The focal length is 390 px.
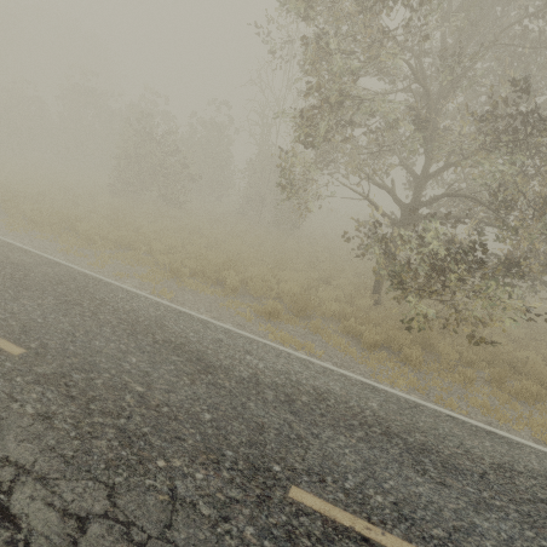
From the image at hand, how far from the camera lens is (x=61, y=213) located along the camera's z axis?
1384 cm

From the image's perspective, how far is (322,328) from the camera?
10.1m

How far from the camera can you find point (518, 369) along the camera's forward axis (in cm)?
1091

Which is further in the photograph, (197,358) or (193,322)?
(193,322)

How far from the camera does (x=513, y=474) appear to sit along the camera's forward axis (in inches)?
231

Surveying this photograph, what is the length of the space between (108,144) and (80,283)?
2711 centimetres

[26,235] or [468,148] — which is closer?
[468,148]

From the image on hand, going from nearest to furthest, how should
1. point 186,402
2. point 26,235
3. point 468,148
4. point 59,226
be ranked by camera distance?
point 186,402
point 468,148
point 26,235
point 59,226

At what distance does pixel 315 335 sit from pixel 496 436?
13.1 feet

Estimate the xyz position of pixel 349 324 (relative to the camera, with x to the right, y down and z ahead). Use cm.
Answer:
(190, 133, 1021)

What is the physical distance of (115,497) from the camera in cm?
360

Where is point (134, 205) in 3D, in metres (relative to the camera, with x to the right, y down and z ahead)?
(-7.37, -3.61, 19.83)

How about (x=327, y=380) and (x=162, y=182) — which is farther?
(x=162, y=182)

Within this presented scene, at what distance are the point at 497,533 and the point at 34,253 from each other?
10.5 m

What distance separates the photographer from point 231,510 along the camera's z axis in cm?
385

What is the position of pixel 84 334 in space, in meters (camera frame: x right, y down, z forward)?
(-3.17, 1.02, 6.20)

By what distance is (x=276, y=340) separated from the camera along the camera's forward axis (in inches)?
340

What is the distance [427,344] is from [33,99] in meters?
31.5

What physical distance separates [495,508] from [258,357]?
12.9 feet

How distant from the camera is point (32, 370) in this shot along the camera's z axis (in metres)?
4.96

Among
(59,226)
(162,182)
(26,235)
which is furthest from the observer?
(162,182)

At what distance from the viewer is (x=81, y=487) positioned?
3603mm
